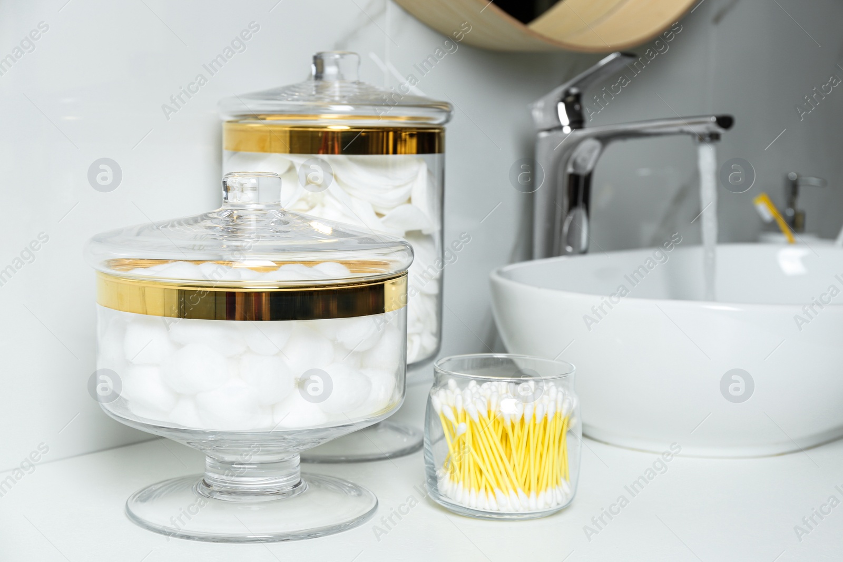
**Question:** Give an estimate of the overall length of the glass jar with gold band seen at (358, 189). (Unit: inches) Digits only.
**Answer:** 11.5

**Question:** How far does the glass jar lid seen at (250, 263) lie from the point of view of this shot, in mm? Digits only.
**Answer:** 752

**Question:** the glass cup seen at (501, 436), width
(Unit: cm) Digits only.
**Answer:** 10.2

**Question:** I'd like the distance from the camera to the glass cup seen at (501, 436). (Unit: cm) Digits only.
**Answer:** 83.9

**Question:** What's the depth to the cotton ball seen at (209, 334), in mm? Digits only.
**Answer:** 751

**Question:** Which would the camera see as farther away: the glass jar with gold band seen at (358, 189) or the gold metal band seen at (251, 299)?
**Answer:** glass jar with gold band

